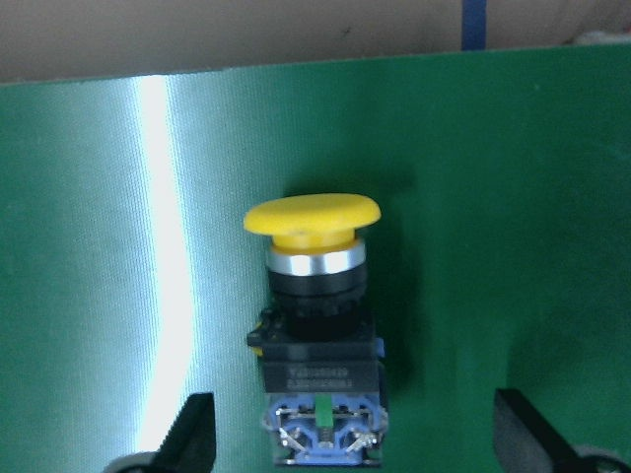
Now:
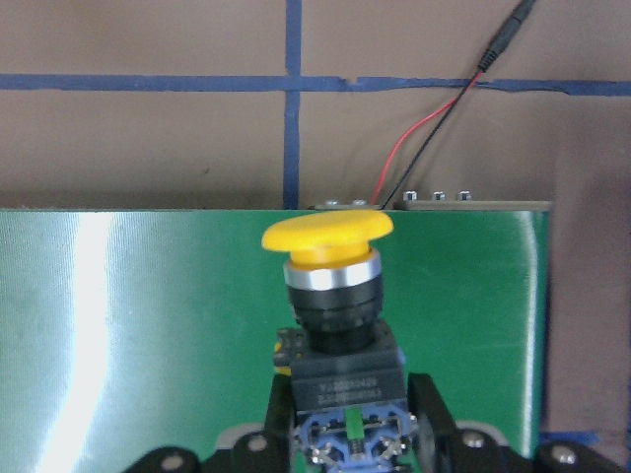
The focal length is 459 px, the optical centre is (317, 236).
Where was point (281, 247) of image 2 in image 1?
moved
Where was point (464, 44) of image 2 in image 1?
out of view
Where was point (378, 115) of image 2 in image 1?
out of view
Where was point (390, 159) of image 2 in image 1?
out of view
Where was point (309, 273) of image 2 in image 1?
moved
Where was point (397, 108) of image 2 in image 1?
out of view
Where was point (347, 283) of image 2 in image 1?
moved
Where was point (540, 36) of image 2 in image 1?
out of view
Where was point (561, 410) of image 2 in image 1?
out of view
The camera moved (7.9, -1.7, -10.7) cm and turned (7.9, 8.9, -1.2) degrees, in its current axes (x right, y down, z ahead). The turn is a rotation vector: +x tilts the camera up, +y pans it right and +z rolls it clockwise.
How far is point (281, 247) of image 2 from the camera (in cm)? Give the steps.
In image 1: it moved, so can't triangulate
Depth by eye ≈ 14.3 cm
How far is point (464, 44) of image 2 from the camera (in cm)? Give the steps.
In image 1: out of view, so can't triangulate
Depth by eye ≈ 32.3 cm
